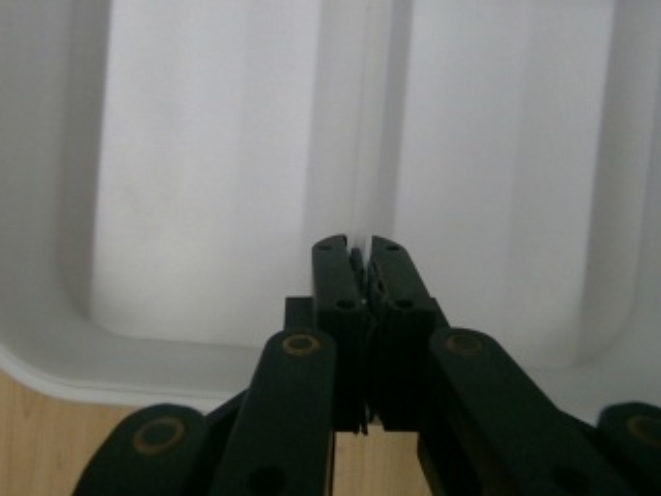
The picture puts point <296, 348> at a depth of 0.07 meters.
The segment joining point <496, 189> and point <368, 470> has a length of 0.20 meters.
Point <511, 63> has a depth from the camera of 0.20 meters.
Relative to the camera, point <368, 470> sits at a depth of 0.29 meters.
Weighing point <496, 189> against point <451, 406> for camera distance, the nearer is point <451, 406>.
The scene depth at point <567, 58> is 0.20 meters.
By my estimate, point <267, 366> is 0.07 meters from the camera.
